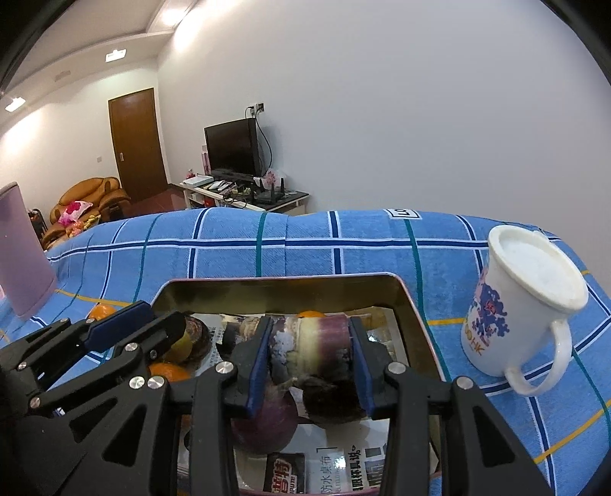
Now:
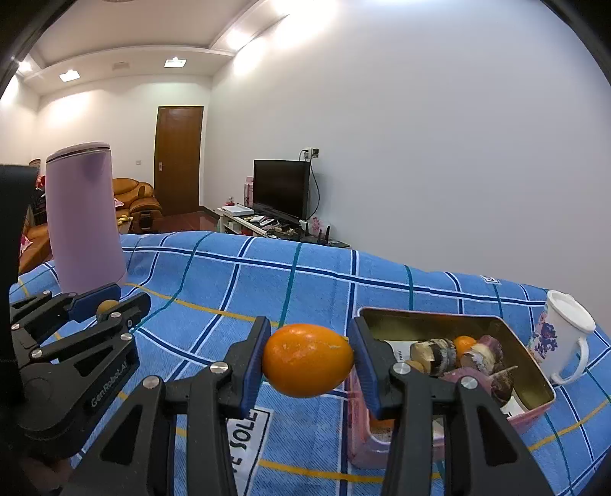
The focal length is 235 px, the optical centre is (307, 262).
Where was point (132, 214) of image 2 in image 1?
[101, 211]
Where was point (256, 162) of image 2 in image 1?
[206, 130]
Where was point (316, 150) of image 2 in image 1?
[261, 104]
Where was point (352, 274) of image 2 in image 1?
[194, 237]
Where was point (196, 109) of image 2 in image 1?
[146, 92]
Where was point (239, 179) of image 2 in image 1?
[196, 149]
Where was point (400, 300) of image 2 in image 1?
[244, 260]
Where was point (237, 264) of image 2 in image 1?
[110, 251]
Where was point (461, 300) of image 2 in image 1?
[338, 249]
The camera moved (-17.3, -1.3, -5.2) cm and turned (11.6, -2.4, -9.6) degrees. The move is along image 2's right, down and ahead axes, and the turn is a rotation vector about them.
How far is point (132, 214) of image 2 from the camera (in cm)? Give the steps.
Match in image 1: (101, 211)
Lens distortion: too large to triangulate
Estimated depth ~ 246.3 cm
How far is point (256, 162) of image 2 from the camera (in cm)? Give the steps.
Match in image 1: (206, 130)
Lens distortion: too large to triangulate
Estimated depth ~ 207.1 cm
